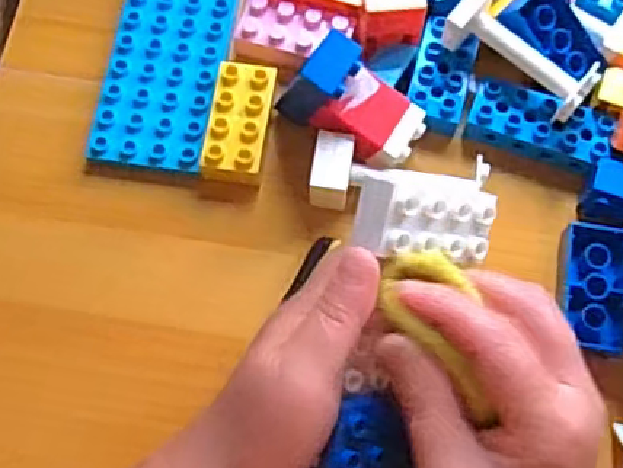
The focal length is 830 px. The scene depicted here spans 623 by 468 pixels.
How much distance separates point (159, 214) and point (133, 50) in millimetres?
97

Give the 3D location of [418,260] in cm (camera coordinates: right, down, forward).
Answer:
(4.4, 1.1, 34.2)

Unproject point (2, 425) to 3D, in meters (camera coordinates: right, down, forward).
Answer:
(-0.153, 0.095, 0.425)

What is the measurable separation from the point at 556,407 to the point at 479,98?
0.644 feet

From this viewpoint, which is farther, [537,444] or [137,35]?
[137,35]

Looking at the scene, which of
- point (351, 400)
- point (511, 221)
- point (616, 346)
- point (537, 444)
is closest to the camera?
point (537, 444)

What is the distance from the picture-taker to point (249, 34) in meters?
0.47

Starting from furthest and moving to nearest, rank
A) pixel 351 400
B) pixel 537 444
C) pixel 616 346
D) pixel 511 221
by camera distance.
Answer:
pixel 511 221
pixel 616 346
pixel 351 400
pixel 537 444

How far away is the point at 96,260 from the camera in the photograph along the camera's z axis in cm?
44.7

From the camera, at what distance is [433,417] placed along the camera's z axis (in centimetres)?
33.3

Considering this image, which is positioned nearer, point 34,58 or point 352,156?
point 352,156

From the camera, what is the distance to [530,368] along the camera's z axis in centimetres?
32.1

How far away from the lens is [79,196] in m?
0.46

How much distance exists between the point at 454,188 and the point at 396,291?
11.1 cm

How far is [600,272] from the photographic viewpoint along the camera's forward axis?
0.42 meters

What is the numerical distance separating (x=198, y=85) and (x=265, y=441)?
217 mm

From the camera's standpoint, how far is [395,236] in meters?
0.34

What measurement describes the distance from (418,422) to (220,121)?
0.20 m

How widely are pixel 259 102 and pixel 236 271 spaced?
3.63 inches

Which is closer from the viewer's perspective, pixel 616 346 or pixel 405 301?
pixel 405 301

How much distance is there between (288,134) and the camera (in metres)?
0.47

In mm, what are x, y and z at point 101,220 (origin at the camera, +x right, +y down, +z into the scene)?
(-114, -8, 454)

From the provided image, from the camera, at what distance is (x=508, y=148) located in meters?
0.46
